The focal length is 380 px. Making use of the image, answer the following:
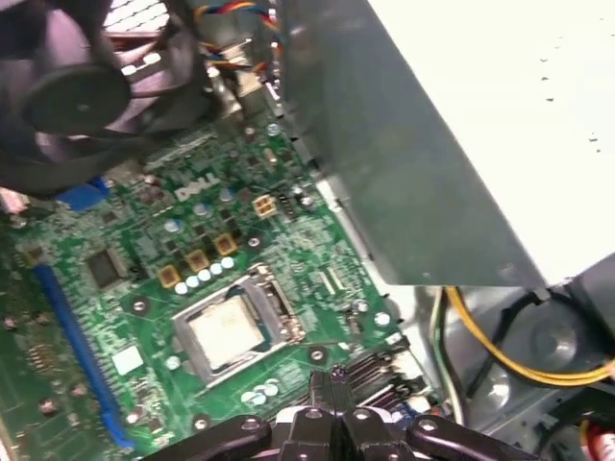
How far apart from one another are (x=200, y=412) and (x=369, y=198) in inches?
5.92

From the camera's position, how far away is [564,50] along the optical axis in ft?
0.306

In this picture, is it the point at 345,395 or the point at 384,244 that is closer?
the point at 345,395

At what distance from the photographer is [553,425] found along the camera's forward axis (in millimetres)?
218

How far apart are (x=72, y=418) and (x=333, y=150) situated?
7.02 inches

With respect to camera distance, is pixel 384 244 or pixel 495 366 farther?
pixel 495 366

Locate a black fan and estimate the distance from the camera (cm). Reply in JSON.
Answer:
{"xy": [78, 87], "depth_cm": 12.4}

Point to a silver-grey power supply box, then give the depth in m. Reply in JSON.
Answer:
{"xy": [432, 143], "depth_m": 0.102}

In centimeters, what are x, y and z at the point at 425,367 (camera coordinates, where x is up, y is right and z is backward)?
(-7.9, 7.0, -22.6)

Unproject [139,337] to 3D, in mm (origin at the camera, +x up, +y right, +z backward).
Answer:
(-59, -96, -216)

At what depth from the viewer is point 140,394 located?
21.1cm

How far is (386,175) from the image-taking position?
5.70 inches

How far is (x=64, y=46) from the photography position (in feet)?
0.382

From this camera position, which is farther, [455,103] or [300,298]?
[300,298]

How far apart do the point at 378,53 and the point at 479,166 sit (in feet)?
0.137

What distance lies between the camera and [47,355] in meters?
0.181

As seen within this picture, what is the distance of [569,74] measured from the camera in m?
0.093

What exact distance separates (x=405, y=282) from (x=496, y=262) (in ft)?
0.321

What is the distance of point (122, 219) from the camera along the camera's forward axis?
0.735ft
